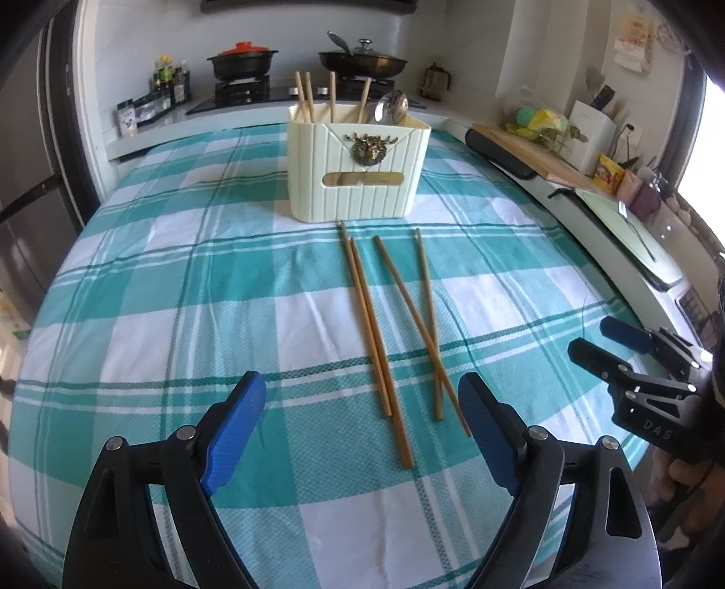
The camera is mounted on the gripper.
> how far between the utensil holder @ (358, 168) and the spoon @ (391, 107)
about 128 mm
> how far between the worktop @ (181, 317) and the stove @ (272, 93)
about 875 mm
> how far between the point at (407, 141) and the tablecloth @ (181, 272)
about 283 mm
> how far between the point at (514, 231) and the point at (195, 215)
about 469 mm
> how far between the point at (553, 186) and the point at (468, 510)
about 543 mm
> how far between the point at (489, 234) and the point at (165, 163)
about 645 mm
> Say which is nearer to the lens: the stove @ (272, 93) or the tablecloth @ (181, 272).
the tablecloth
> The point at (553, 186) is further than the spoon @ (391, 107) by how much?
about 100 mm
